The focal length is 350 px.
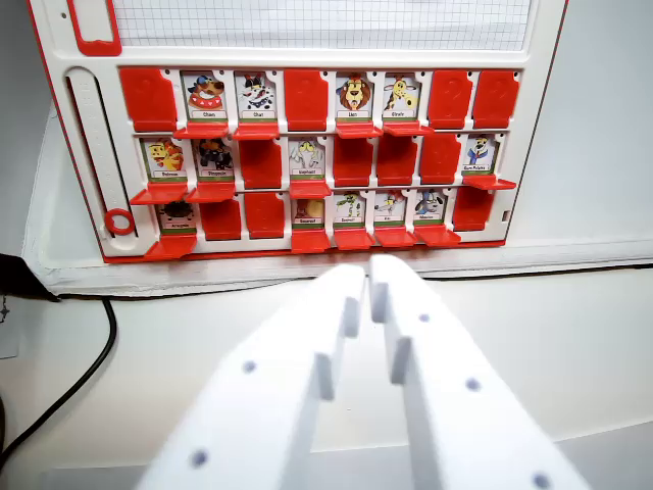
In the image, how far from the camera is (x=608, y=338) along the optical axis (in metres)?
0.289

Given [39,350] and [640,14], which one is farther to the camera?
[640,14]

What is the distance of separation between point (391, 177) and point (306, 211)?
0.224ft

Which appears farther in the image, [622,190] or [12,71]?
[622,190]

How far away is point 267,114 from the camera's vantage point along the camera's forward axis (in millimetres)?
235

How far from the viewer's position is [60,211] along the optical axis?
28.2 cm

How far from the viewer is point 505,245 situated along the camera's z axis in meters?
0.303

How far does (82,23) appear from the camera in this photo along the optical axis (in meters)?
0.196

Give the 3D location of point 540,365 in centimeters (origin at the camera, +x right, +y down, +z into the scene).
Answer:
(16.5, 10.5, 27.6)

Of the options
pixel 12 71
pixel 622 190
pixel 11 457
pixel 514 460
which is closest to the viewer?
pixel 514 460

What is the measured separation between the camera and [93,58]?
204 millimetres

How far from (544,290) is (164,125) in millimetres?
319

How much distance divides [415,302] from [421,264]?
0.218 meters

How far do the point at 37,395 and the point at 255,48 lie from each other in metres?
0.277

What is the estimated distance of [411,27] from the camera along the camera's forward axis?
0.215 m

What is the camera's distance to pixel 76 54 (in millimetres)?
202

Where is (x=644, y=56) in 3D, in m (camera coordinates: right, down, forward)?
(0.334, -0.185, 0.366)

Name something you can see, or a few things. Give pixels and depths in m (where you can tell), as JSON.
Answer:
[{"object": "lion card", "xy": [353, 96], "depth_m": 0.235}, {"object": "open cow-like card", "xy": [256, 94], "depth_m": 0.229}, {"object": "black cable", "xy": [77, 383]}, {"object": "plain red panel", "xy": [305, 99], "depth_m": 0.228}, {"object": "game board", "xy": [305, 245], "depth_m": 0.258}, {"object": "pale counter", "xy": [571, 337], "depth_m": 0.287}]
